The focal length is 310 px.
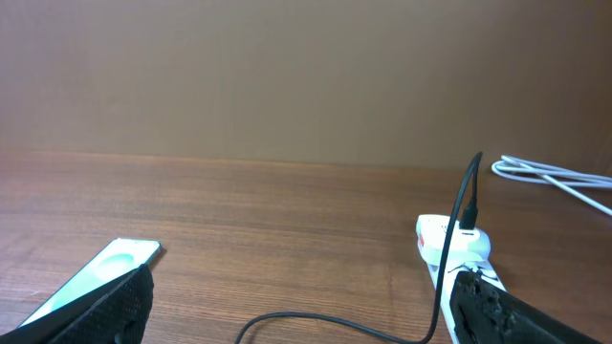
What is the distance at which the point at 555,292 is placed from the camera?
33.3 centimetres

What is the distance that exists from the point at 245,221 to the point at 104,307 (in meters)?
0.383

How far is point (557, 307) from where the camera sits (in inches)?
12.46

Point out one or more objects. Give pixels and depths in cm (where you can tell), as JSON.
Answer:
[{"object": "phone", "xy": [92, 277], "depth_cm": 34.2}, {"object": "socket", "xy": [454, 243]}]

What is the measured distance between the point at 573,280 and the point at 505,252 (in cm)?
6.8

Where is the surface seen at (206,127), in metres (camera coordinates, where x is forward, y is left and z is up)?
(0.636, 0.199, 0.090)

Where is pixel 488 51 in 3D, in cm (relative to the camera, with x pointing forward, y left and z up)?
(52.1, -31.4, 20.4)

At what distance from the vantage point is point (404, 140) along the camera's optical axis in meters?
0.606

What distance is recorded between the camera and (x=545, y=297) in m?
0.327

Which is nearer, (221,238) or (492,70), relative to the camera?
(221,238)

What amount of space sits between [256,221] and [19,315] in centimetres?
26.8

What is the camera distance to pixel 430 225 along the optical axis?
1.161 feet

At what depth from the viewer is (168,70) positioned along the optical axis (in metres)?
0.592

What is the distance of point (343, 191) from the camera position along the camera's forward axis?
1.755 feet

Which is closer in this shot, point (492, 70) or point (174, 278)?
point (174, 278)

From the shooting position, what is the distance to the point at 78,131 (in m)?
0.670

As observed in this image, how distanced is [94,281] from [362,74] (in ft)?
1.642

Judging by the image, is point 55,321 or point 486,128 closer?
point 55,321
